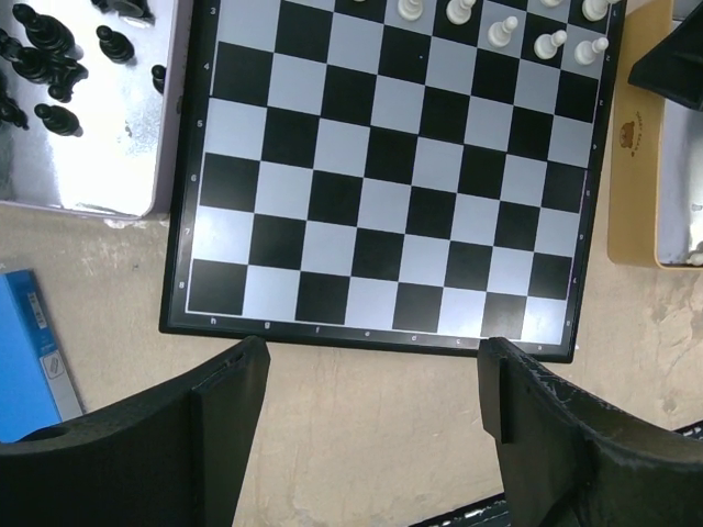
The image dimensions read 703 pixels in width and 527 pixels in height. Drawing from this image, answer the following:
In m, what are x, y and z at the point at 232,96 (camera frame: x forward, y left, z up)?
(0.286, 0.069, 0.098)

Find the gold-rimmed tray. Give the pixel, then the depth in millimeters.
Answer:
[634, 198], 308 millimeters

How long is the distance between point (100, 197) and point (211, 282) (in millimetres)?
81

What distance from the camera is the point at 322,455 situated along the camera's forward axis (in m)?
0.327

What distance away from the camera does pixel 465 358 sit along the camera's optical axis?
33.6 cm

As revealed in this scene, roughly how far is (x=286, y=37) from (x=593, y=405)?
0.892 ft

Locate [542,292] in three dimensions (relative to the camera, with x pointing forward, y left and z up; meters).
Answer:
(0.323, -0.136, -0.021)

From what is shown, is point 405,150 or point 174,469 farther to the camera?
point 405,150

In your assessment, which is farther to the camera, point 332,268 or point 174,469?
point 332,268

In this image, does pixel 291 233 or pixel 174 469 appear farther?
pixel 291 233

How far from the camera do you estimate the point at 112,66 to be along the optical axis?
0.949 feet

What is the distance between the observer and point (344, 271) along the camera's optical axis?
30.3 cm

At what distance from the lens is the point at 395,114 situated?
0.981 ft

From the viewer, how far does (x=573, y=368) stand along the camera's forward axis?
349 mm

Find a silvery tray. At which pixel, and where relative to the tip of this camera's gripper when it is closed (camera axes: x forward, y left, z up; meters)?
[97, 165], offset (0.144, 0.156, 0.084)

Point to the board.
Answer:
[392,165]

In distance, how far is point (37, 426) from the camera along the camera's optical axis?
0.931 ft

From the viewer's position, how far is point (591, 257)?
34.3 centimetres

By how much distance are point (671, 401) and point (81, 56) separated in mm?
487

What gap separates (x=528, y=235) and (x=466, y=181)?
0.059m
